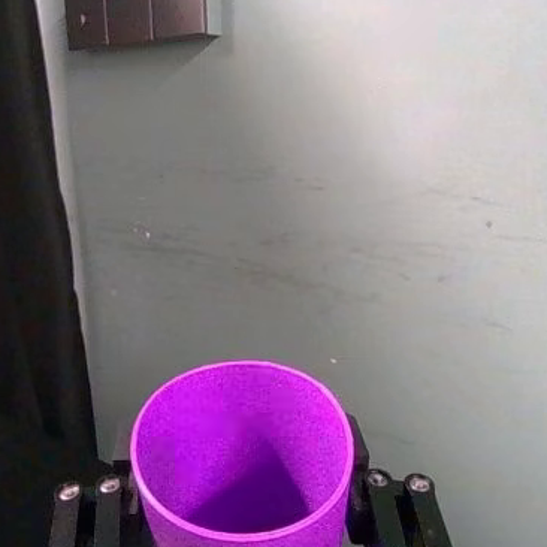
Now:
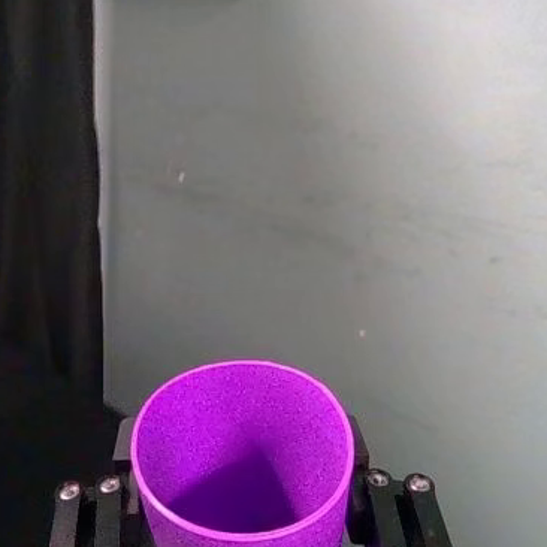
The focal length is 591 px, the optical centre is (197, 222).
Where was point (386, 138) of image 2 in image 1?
[328, 179]
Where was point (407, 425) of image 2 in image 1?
[387, 443]
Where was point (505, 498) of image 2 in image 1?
[486, 501]
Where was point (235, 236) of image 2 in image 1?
[205, 284]
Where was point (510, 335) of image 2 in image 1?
[465, 346]
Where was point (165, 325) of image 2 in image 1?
[149, 377]
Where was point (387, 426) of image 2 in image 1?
[369, 447]
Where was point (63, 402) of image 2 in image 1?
[56, 464]
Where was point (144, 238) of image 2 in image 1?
[120, 296]
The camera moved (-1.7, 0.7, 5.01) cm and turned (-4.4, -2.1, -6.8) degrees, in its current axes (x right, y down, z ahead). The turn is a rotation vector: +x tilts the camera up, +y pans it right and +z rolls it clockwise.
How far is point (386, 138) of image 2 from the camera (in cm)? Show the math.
Same point in image 1: (328, 179)
Lens distortion: small
With the camera's turn undone = (328, 179) rotated by (4.4, 2.1, 6.8) degrees = (359, 150)
Shift in x = 359 - 386 = -27 px
Pixels from centre = 359 - 197 = 162 px
Depth = (focal length * move right - pixels from centre * move ahead) / shift = (591 * (-1.7) - 162 * 5.01) / (-27) = (-1004.7 - 811.62) / (-27) = -1816.32 / (-27) = 67.3 cm
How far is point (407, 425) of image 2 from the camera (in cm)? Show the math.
Same point in image 1: (387, 443)
Lens distortion: small
With the camera's turn undone = (387, 443) rotated by (4.4, 2.1, 6.8) degrees = (381, 417)
Shift in x = 381 - 407 = -26 px
Pixels from centre = 381 - 197 = 184 px
Depth = (focal length * move right - pixels from centre * move ahead) / shift = (591 * (-1.7) - 184 * 5.01) / (-26) = (-1004.7 - 921.84) / (-26) = -1926.54 / (-26) = 74.1 cm
